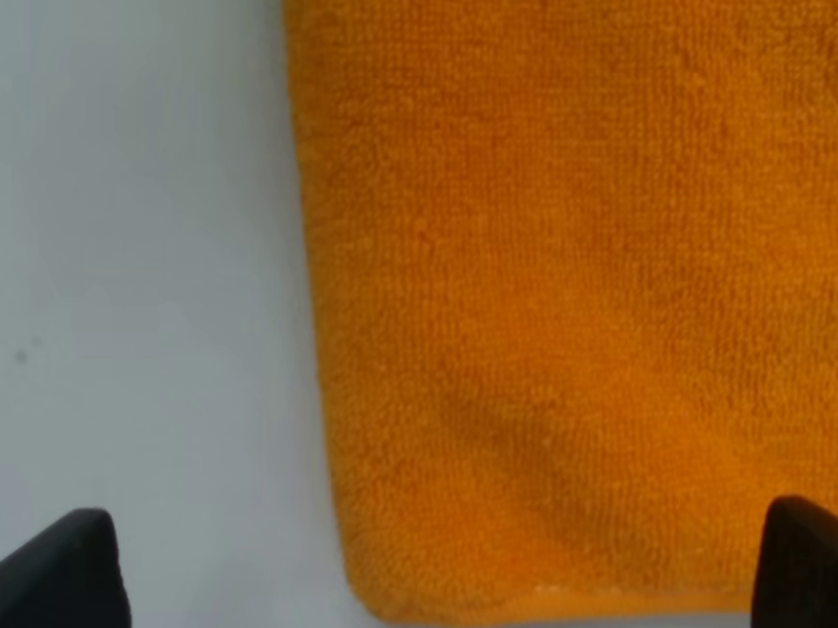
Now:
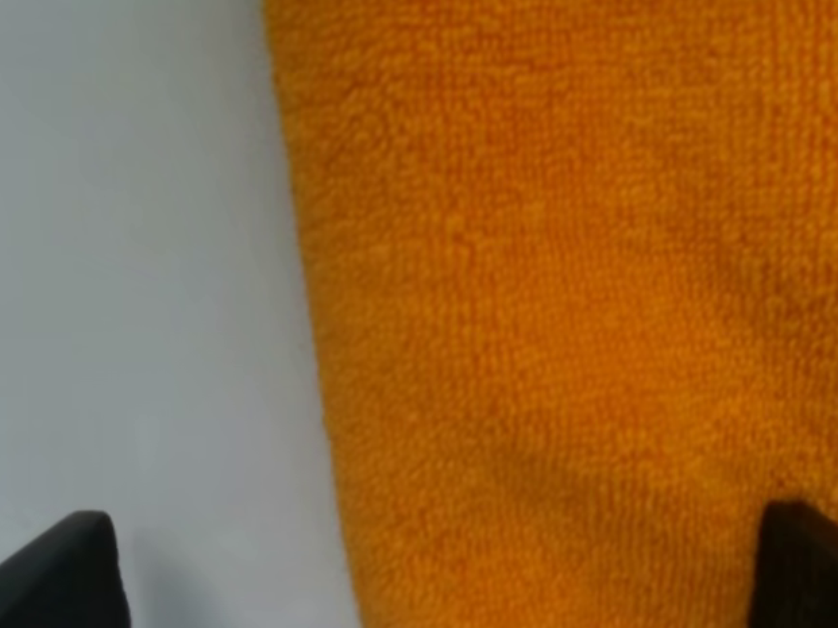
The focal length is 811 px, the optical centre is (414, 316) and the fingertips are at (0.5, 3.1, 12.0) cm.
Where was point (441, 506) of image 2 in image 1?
[400, 440]
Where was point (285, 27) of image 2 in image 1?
[304, 82]
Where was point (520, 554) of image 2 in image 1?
[459, 482]
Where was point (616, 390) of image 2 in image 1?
[532, 355]
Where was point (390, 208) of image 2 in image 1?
[375, 211]
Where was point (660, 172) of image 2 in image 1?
[570, 198]
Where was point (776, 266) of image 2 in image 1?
[648, 268]
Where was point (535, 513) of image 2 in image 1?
[470, 449]
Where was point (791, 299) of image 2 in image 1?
[659, 292]
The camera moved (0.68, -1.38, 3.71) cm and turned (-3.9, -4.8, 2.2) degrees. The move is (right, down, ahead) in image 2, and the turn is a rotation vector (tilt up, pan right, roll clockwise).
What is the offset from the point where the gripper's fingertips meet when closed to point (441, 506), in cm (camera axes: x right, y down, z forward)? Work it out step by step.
Match in image 1: (400, 440)
Lens distortion: small
Without the rotation = (400, 440) rotated by (3.9, 4.8, -2.2) degrees = (472, 383)
Parallax in y = 383 - 506 = -123 px
Pixels from centre = 383 - 316 = 67 px
Depth = (focal length * move down - pixels from centre * move ahead) / parallax = (811 * (-1.38) - 67 * 3.71) / (-123) = (-1119.18 - 248.57) / (-123) = -1367.75 / (-123) = 11.1 cm
Right of the camera = (x - centre x) * depth / focal length = (441 - 414) * 11.1 / 811 = 0.4 cm
Down from the camera = (y - centre y) * depth / focal length = (506 - 316) * 11.1 / 811 = 2.6 cm
From the fingertips = (right, down, depth) - fingertips = (0.4, 2.6, 11.1) - (0.5, 3.1, 12.0) = (-0.1, -0.5, -0.9) cm
Would closing now pinch that exact spot? yes
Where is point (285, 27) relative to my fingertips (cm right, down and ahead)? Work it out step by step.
Match in image 1: (304, 82)
Lens distortion: small
Without the rotation = (304, 82) rotated by (3.9, 4.8, -2.2) degrees = (361, 26)
Parallax in x = 361 - 285 = 76 px
Pixels from centre = 361 - 414 = -53 px
Depth = (focal length * move right - pixels from centre * move ahead) / parallax = (811 * 0.68 - (-53) * 3.71) / 76 = (551.48 - (-196.63)) / 76 = 748.11 / 76 = 9.8 cm
Right of the camera = (x - centre x) * depth / focal length = (285 - 414) * 9.8 / 811 = -1.6 cm
Down from the camera = (y - centre y) * depth / focal length = (27 - 316) * 9.8 / 811 = -3.5 cm
From the fingertips = (right, down, depth) - fingertips = (-1.6, -3.5, 9.8) - (0.5, 3.1, 12.0) = (-2.1, -6.6, -2.2) cm
Would closing now pinch that exact spot? no
